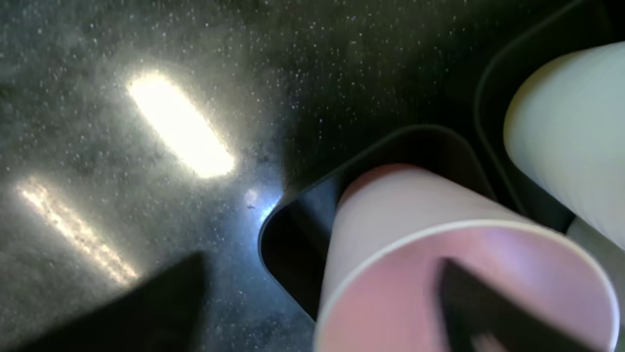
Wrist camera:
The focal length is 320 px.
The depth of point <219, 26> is 5.2 in.
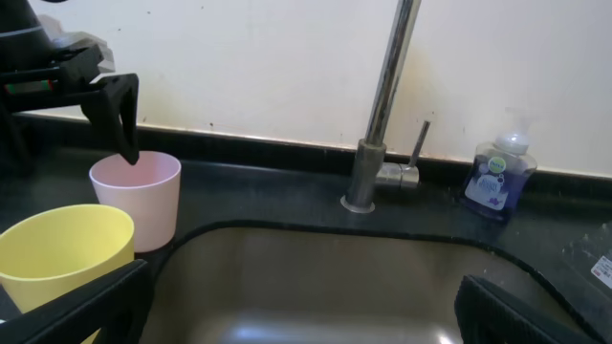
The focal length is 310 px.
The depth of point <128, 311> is 3.3 in.
